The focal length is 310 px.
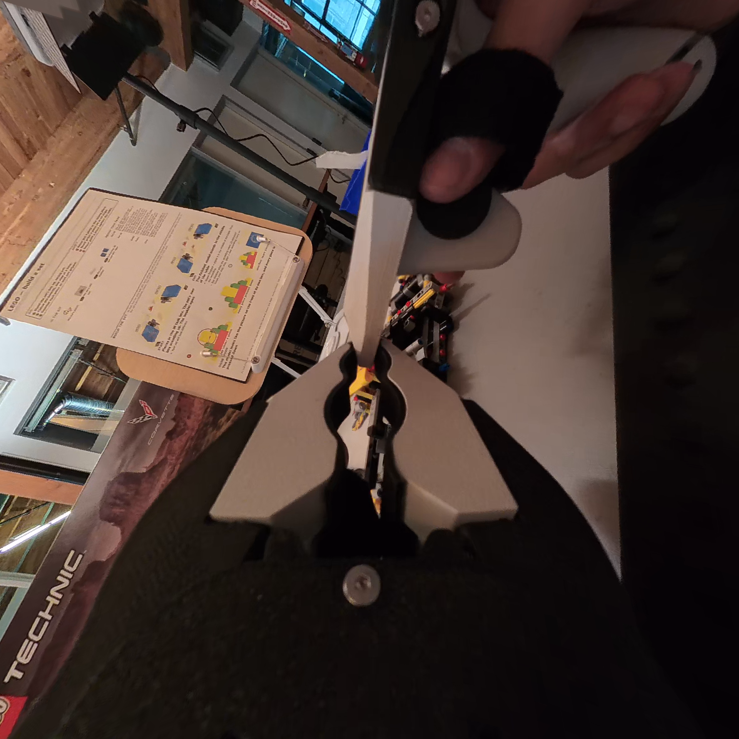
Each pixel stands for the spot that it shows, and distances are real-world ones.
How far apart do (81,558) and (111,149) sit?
15.914 ft

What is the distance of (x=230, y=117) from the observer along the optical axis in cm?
421.8

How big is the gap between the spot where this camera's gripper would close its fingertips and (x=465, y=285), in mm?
168

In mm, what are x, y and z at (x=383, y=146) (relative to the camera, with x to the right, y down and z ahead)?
(4, -62, 86)

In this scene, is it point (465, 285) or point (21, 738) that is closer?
point (21, 738)

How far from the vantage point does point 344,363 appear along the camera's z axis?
11.4cm

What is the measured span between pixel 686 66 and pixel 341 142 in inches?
235.24

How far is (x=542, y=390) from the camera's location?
0.170 metres

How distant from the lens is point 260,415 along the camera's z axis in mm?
89

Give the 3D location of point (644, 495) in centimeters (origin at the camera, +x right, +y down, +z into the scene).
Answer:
(9.0, 4.1, 10.1)

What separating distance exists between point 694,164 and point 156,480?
0.539m

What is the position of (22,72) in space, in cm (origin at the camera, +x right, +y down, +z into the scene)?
(-297.5, -254.3, 265.6)

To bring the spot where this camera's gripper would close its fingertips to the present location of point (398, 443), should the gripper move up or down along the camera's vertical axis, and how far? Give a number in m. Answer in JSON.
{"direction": "down", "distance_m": 0.034}

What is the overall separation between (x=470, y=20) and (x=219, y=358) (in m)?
0.494

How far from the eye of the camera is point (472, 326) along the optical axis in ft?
0.813

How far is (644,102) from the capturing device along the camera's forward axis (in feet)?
0.327

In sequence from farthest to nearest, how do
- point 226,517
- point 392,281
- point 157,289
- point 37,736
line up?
point 157,289
point 392,281
point 226,517
point 37,736

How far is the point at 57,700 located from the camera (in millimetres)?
42

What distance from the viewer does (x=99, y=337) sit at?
0.499m

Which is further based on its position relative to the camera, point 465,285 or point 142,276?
point 142,276

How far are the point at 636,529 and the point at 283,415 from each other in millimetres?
118

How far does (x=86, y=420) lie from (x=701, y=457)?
4.732 meters

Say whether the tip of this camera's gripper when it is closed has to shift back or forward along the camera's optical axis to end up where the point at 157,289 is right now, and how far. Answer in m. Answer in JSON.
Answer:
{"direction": "forward", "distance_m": 0.373}

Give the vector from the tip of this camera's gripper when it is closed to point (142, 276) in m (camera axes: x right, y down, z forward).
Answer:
(-0.390, -0.145, 0.380)

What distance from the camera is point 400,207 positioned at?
0.094 meters

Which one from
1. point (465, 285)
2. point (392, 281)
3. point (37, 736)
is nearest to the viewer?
point (37, 736)

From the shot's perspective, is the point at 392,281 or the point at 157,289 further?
the point at 157,289
